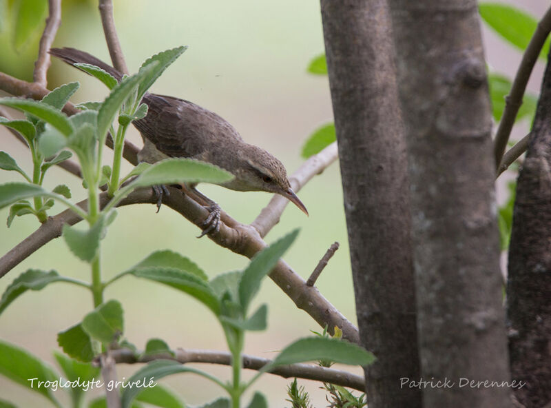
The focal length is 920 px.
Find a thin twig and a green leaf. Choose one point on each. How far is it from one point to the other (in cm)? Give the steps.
Thin twig: at (249, 365), depth ≈ 61.9 cm
Green leaf: at (322, 352), depth ≈ 57.4 cm
Difference in the image plane ≈ 4.9 cm
Depth difference = 61.9 − 57.4 = 4.5 cm
Straight-line distance = √(difference in the image plane² + depth difference²) = √(4.9² + 4.5²) = 6.7 cm
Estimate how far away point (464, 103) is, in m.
0.564
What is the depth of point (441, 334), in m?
0.562
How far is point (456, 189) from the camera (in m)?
0.561
